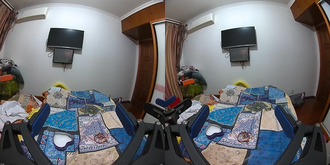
What is the distance between the camera and the box at (214, 131)? Tell me briefly.
Close to 0.34 m.
Which of pixel (237, 30) and pixel (281, 87) is the camera farther from? Tell me briefly.
It's pixel (281, 87).
What is the depth value of pixel (291, 132)? Tell me briefly.
Pixel (291, 132) sits about 0.07 m away.
How far is pixel (281, 87) located from the box at (214, 131)? Tell me briefly.
Roughly 1.63 m in a straight line.
What depth does the camera see pixel (261, 65) at? Tell me briefly.
I'd estimate 1.58 m.
distance from camera to pixel (303, 94)? Tell me briefly.
The depth is 1.38 m.
